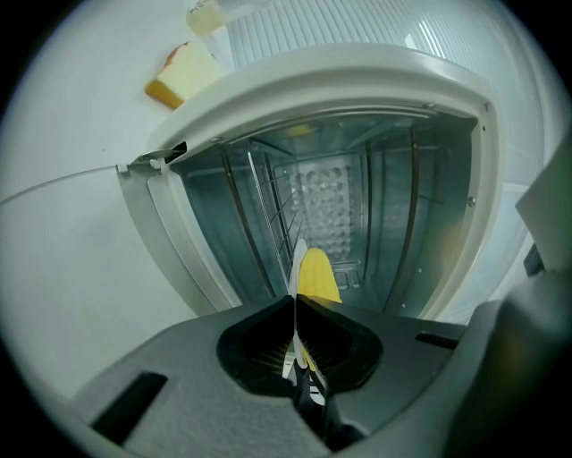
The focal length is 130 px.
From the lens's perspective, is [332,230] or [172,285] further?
[332,230]

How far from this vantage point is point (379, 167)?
8.25 inches

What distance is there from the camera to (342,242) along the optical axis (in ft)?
1.135

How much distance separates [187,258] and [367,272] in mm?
379

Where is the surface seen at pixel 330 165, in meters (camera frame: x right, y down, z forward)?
(0.091, -0.139, 0.269)

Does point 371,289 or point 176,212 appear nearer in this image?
point 176,212

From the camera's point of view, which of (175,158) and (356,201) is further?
(356,201)

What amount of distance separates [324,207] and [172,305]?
31.7 centimetres

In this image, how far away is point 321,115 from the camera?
0.213ft

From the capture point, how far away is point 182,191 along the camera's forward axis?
0.086 meters

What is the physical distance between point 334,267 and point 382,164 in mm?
290

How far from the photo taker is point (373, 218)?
27.1 centimetres

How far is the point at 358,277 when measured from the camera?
1.077 feet

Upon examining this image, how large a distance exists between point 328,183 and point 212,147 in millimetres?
260

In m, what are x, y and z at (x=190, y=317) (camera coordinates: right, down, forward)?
(-0.088, 0.079, 0.094)

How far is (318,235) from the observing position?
0.349 meters

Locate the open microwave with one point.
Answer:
(375, 67)

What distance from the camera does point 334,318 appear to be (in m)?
0.066
